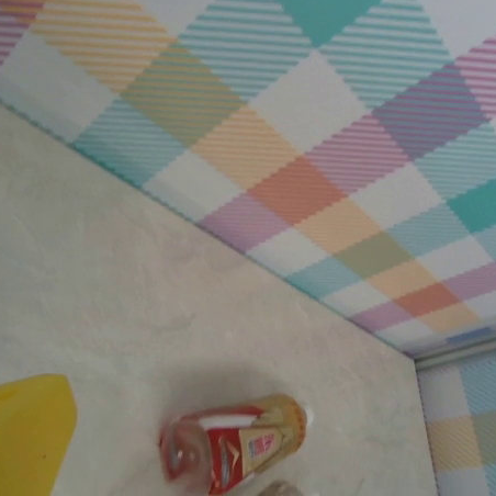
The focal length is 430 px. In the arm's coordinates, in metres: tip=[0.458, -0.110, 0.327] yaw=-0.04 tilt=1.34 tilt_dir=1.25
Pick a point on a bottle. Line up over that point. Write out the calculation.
Bottle: at (215, 449)
Where the gripper would land: left of the picture
Gap right in the picture: about 0.183 m
Gap up in the picture: about 0.075 m
Picture right, in the arm's axes = (cos(yaw), sin(yaw)) = (cos(-0.04), sin(-0.04)) = (0.999, -0.040)
Picture up, in the arm's axes = (-sin(yaw), cos(yaw)) = (0.040, 0.999)
Move = gap right * picture right + gap up * picture up = 0.183 * (0.999, -0.040) + 0.075 * (0.040, 0.999) = (0.186, 0.068) m
New position = tip + move = (0.458, -0.110) + (0.186, 0.068) = (0.644, -0.042) m
Distance to move = sqrt(0.186^2 + 0.068^2) = 0.198 m
Lined up to begin with (within 0.02 m)? 0.198 >= 0.02, so no
